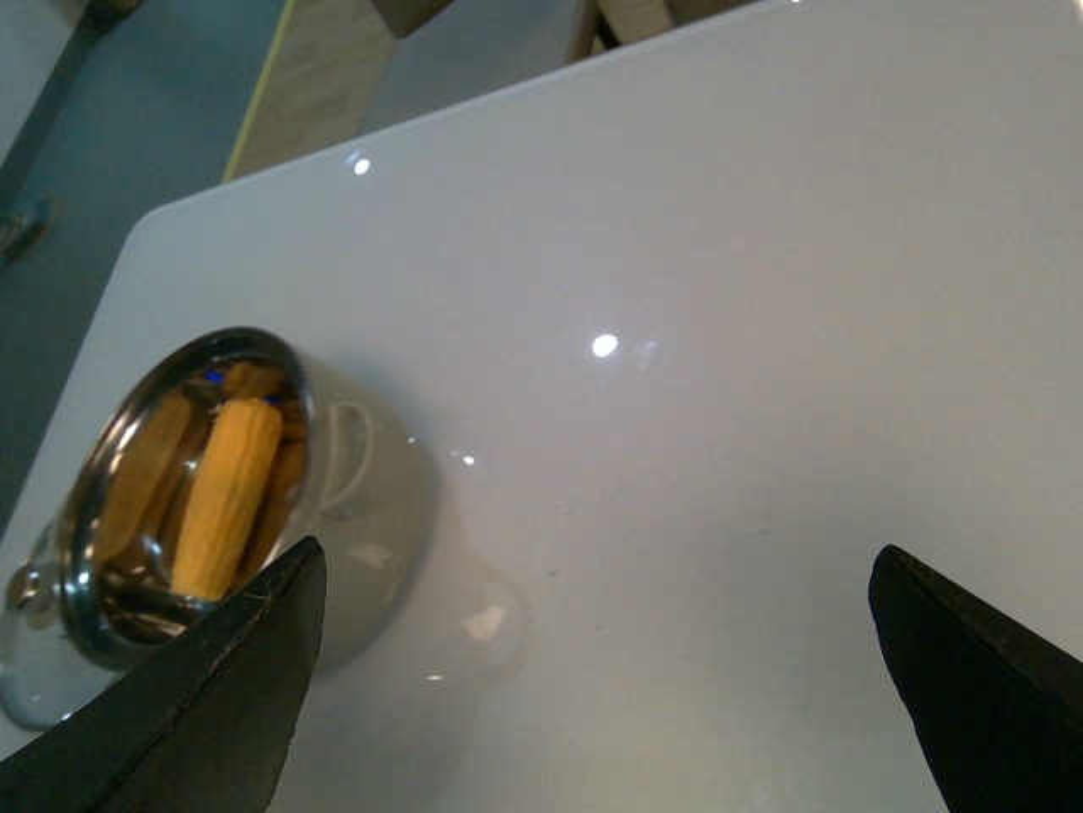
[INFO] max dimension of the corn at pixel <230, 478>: 15 cm.
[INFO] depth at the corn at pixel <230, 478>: 49 cm.
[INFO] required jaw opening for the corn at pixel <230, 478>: 5 cm.
